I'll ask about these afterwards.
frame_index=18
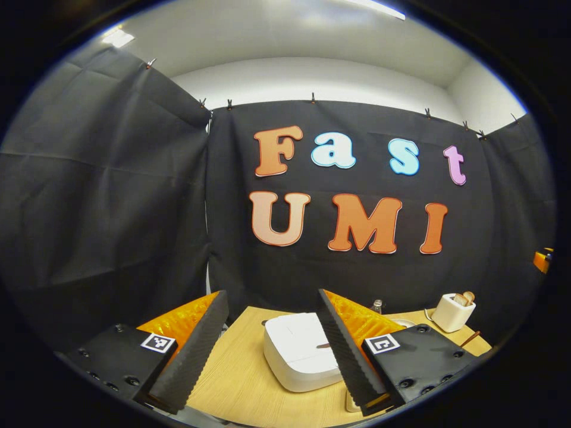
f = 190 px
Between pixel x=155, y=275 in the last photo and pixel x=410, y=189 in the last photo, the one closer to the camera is pixel x=155, y=275 in the last photo.
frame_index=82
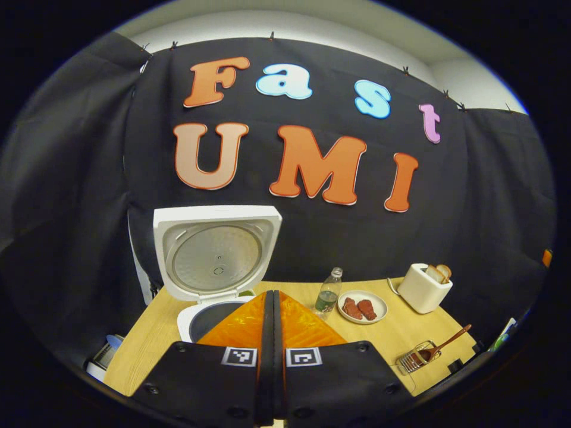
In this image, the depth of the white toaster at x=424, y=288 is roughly 48.3 cm.
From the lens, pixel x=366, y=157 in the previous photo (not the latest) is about 83.7 cm away.
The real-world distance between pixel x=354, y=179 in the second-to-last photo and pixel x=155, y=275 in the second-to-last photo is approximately 101.3 cm.
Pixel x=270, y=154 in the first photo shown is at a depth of 92.1 cm.
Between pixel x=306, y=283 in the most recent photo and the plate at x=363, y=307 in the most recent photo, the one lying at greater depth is pixel x=306, y=283 in the most recent photo.
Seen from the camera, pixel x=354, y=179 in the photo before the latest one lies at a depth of 84.5 cm.
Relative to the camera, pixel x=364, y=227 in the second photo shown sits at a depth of 73.5 cm.
